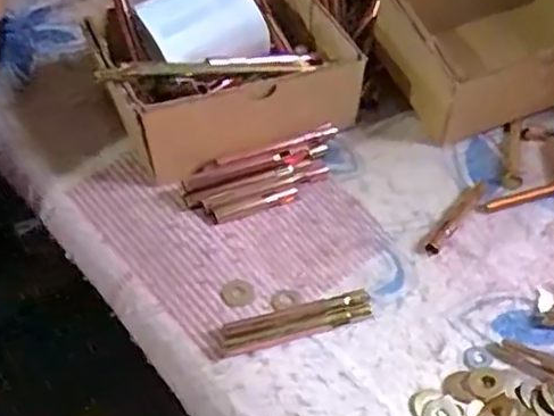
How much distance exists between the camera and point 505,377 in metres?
0.41

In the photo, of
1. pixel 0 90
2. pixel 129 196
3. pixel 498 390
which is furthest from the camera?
pixel 0 90

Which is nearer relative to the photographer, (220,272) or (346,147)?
(220,272)

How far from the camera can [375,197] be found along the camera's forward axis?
52.6cm

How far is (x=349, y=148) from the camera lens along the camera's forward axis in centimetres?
56.5

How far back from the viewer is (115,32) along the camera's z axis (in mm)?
556

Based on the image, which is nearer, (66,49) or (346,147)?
(346,147)

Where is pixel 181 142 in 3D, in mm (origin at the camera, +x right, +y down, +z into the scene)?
(-69, -46, 517)

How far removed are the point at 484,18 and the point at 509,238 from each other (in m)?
0.25

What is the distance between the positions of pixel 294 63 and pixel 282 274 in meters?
0.18

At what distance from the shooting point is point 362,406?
0.41 meters

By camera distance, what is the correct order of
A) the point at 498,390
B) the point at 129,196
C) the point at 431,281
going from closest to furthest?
the point at 498,390 → the point at 431,281 → the point at 129,196

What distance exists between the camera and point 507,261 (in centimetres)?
48.0

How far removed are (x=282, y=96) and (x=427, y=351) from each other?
0.728 feet

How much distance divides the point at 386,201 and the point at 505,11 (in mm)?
251

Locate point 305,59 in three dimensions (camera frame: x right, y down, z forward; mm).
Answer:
(26, -117, 559)

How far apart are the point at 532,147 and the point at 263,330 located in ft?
0.97

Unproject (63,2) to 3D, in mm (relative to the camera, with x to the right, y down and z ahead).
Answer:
(-191, -182, 670)

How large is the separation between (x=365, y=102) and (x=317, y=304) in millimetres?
234

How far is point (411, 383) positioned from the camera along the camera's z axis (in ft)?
1.37

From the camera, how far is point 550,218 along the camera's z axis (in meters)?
0.51

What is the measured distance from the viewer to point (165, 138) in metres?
0.51

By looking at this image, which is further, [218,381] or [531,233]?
[531,233]
